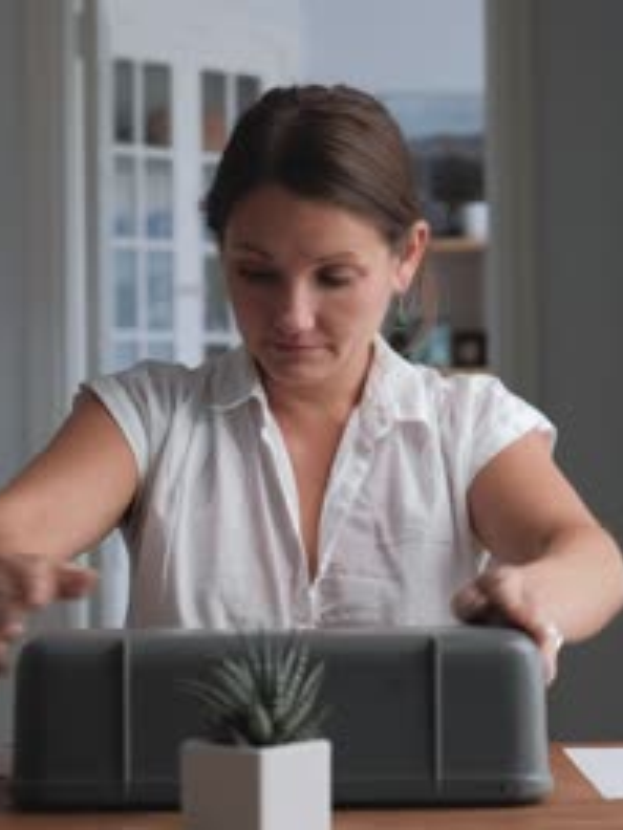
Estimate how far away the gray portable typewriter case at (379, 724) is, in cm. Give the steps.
Edge pixels: (12, 721), (546, 717)
Real size ≈ 35.1 cm
Apparent size = √((546 − 12)² + (721 − 717)²) = 534 px
Focal length ≈ 1990 px
Depth = focal length × real size ÷ apparent size = 1990 × 35.1 ÷ 534 = 130.8 cm
